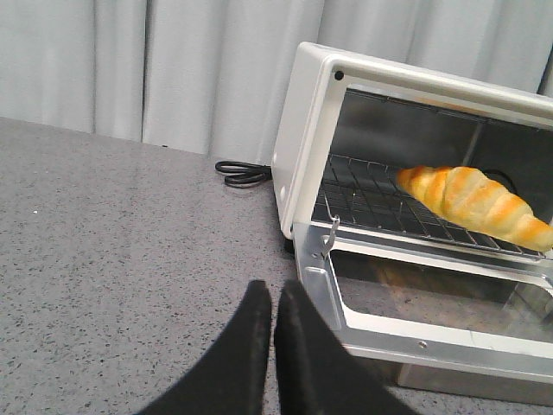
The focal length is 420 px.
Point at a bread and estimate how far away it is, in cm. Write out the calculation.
Position in the image: (471, 201)
Opposite edges: (467, 228), (488, 179)
Apparent size = √((488 - 467)² + (228 - 179)²) = 53 px
True size ≈ 5.3 cm
Distance from the camera = focal length × true size / apparent size = 420 × 5.3 / 53 = 42.0 cm
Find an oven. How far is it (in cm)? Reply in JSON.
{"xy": [441, 304], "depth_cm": 42.1}
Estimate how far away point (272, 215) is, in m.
0.53
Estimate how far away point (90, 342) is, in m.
0.29
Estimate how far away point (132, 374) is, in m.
0.27
